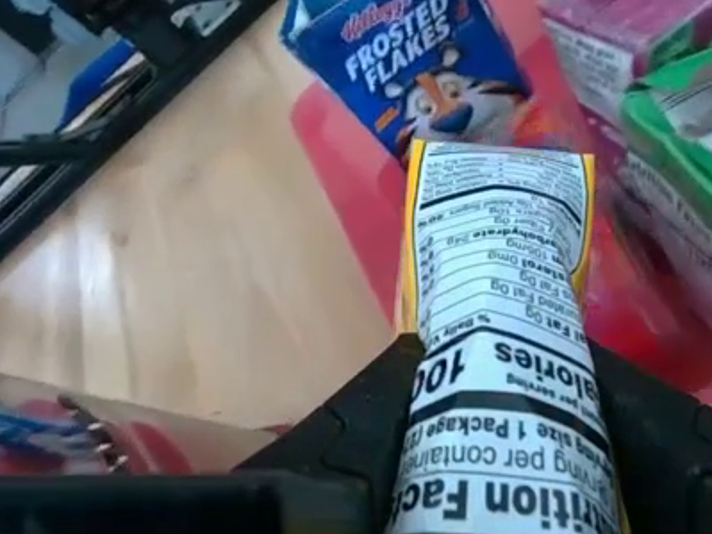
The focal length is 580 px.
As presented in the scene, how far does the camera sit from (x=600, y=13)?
141 millimetres

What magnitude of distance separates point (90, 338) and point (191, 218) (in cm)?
11.9

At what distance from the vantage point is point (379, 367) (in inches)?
3.50

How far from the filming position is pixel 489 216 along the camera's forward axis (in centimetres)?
10.3

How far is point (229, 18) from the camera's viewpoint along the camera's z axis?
585 mm

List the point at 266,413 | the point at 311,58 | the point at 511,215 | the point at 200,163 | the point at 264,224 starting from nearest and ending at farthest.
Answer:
1. the point at 511,215
2. the point at 311,58
3. the point at 266,413
4. the point at 264,224
5. the point at 200,163

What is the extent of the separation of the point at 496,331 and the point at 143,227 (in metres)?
0.475

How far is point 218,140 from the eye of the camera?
514mm

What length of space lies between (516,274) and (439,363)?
2.1 centimetres

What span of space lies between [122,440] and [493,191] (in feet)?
0.554

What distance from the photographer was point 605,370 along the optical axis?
8.3 cm

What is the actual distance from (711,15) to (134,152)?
1.865ft

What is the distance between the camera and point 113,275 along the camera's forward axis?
19.67 inches

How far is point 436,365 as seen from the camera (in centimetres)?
8.0

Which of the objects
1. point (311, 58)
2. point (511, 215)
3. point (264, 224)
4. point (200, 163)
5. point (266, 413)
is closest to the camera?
point (511, 215)

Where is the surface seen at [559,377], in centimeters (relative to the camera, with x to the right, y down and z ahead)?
(2.7, 1.5, 7.5)

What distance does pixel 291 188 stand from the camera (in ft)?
1.350

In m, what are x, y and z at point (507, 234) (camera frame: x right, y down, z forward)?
(0.026, -0.006, 0.098)

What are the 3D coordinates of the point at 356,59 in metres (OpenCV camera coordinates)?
(0.001, -0.085, 0.237)

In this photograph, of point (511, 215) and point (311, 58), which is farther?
point (311, 58)

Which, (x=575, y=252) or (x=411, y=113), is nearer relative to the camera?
(x=575, y=252)

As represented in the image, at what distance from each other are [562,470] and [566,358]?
0.062 ft
